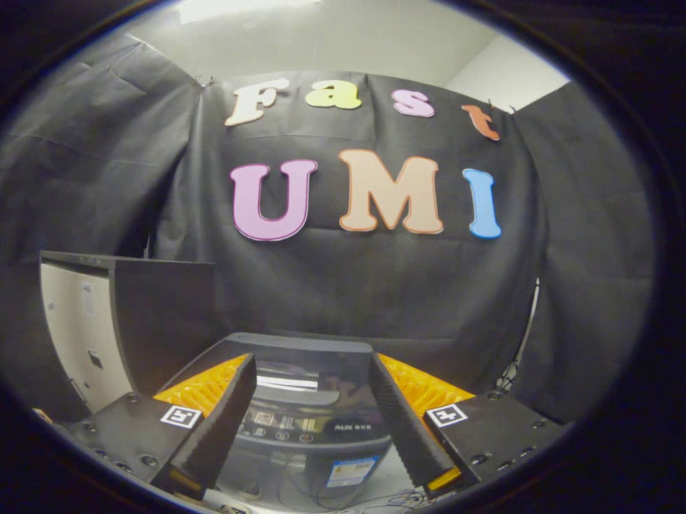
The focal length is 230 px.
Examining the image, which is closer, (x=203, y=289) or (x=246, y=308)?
(x=203, y=289)

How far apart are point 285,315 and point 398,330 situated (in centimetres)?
36.0

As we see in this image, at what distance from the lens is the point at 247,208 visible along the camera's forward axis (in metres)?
0.692

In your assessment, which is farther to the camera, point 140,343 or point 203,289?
point 203,289

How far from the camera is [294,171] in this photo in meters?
0.670

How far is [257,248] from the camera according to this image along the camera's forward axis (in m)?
0.701

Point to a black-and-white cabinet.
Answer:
[120,328]

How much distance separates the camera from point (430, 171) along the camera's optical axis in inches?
26.88

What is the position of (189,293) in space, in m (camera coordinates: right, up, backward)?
(-0.296, -0.079, -0.380)

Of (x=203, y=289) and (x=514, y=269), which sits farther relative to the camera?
(x=514, y=269)

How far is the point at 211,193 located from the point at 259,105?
18.09 inches

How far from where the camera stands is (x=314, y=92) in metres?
0.710

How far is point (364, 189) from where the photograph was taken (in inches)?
26.01

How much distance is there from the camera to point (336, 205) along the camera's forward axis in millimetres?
675

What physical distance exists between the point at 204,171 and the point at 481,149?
1.057 meters

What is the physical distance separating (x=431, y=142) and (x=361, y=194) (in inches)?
14.74

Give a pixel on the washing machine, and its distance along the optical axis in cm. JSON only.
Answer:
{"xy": [309, 421], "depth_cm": 24.8}

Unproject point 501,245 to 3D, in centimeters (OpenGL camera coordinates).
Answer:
(56.8, 5.2, -69.8)

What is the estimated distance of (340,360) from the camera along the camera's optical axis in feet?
1.466
